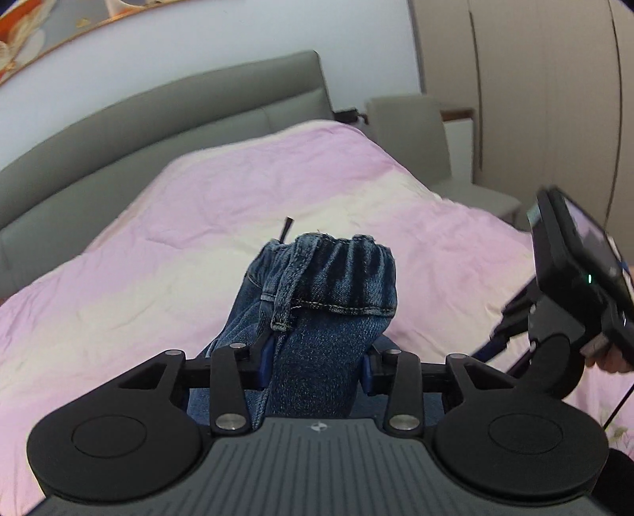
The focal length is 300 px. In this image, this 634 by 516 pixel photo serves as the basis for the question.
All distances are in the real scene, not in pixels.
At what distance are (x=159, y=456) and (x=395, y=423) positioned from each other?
5.4cm

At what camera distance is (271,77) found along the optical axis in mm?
1144

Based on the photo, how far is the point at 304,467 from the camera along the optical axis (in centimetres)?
4.9

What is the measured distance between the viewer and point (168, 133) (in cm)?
103.5

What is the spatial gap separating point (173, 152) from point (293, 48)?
0.838m

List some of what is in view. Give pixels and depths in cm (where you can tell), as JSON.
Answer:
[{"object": "grey headboard", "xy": [159, 119], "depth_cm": 98.8}, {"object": "pink quilt", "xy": [198, 206]}]

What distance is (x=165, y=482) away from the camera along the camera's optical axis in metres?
0.038

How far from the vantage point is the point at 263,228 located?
0.562m

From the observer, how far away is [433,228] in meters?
0.421

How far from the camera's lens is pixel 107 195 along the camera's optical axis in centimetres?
94.2

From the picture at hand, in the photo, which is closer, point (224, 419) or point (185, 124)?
point (224, 419)

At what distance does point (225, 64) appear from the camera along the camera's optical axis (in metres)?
1.133

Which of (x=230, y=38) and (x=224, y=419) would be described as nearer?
(x=224, y=419)

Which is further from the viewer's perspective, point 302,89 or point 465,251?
point 302,89

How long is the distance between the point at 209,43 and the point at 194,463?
1594 millimetres

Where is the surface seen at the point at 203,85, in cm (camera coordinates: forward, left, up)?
(102.4, 52.6, 77.6)

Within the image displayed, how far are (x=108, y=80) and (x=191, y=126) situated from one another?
538 millimetres

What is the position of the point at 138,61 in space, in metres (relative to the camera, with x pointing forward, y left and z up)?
(0.921, 0.876, 0.954)
